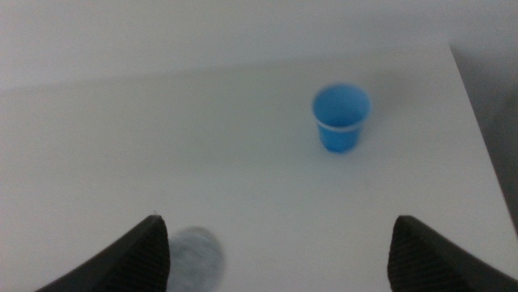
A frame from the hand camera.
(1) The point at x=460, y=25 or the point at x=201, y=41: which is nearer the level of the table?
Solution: It's the point at x=460, y=25.
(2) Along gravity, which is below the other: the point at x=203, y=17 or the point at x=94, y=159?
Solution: It's the point at x=94, y=159.
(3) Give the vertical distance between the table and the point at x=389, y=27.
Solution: It's 4.4 cm up.
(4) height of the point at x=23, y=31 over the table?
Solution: Its height is 13.1 cm.
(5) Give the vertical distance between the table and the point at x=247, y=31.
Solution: Its height is 7.3 cm.
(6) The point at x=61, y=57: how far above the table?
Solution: Its height is 7.1 cm.
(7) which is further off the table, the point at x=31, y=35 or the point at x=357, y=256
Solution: It's the point at x=31, y=35.
